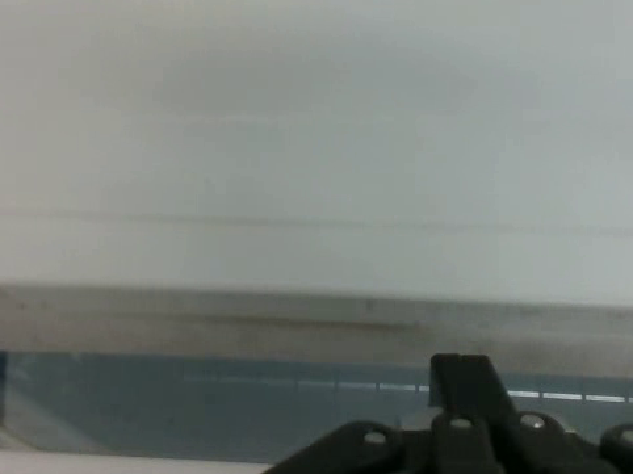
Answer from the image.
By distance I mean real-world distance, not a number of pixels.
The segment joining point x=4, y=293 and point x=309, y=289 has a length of 8 centimeters.
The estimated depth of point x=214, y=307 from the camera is 21 centimeters.
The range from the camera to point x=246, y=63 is 24 centimeters.
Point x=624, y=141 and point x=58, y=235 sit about 15 centimeters from each other.
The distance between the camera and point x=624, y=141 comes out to 21 centimeters.
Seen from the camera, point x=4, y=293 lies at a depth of 22 centimeters.
